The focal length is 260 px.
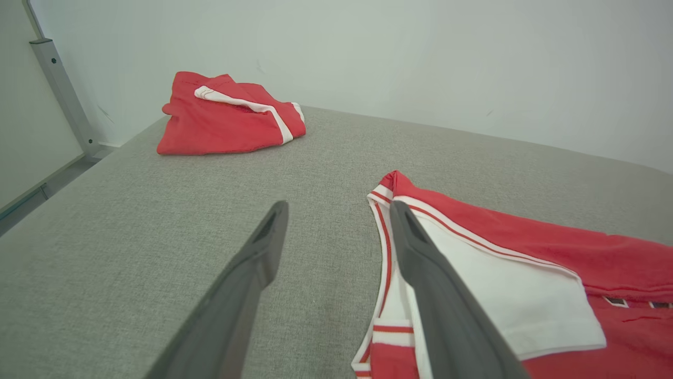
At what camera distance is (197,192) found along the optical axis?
24.8 centimetres

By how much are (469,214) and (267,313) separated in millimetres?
191

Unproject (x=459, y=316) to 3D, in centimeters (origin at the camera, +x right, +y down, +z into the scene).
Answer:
(3.0, 3.3, 6.2)

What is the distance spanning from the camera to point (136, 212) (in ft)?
0.743

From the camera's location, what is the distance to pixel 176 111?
309mm

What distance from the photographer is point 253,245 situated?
0.080m

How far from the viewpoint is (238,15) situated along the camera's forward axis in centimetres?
53.9

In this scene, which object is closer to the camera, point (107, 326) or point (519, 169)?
point (107, 326)

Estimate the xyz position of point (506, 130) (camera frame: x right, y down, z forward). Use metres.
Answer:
(0.430, -0.130, 0.643)

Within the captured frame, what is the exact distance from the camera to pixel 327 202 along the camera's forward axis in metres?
0.250

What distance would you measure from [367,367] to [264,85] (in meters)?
0.611

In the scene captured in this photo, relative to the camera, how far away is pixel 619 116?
0.602 metres

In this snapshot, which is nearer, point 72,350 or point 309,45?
point 72,350

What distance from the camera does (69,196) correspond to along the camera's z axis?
9.57 inches

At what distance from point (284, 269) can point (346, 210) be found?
0.079m

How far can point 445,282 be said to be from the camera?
0.069m

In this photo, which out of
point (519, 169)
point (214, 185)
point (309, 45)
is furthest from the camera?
point (309, 45)

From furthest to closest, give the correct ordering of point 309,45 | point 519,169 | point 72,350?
point 309,45 → point 519,169 → point 72,350

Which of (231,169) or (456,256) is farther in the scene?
(231,169)

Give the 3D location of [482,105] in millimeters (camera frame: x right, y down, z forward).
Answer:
(350, -184, 612)

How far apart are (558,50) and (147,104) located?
3.256ft

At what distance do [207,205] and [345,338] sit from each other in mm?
163

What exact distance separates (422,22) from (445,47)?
0.073m
